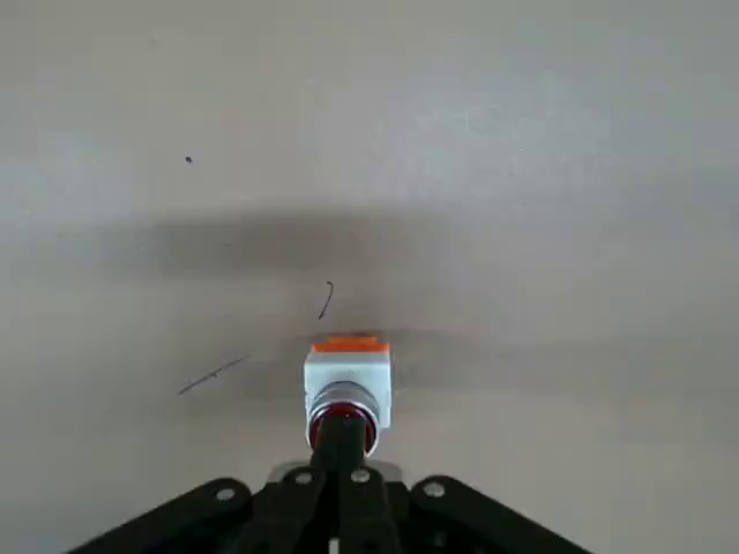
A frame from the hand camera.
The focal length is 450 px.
Pixel (678, 428) appears at a camera distance of 23.8 cm.
The red button switch at pixel (348, 369) appears at a camera distance of 18.3 cm.
Pixel (473, 199) appears at a camera distance of 21.9 cm.
Pixel (605, 282) appears at a camera distance of 22.5 cm.
